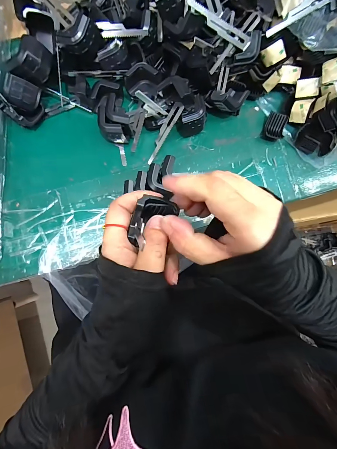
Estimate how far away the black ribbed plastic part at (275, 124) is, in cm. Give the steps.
Endpoints: (279, 113), (269, 141)
Real span ≈ 4.1 cm
Apparent span = √((279 - 269)² + (141 - 113)²) = 30 px
Focal length ≈ 230 px
Distance from the camera = focal length · real span / apparent span = 230 · 4.1 / 30 = 31.4 cm
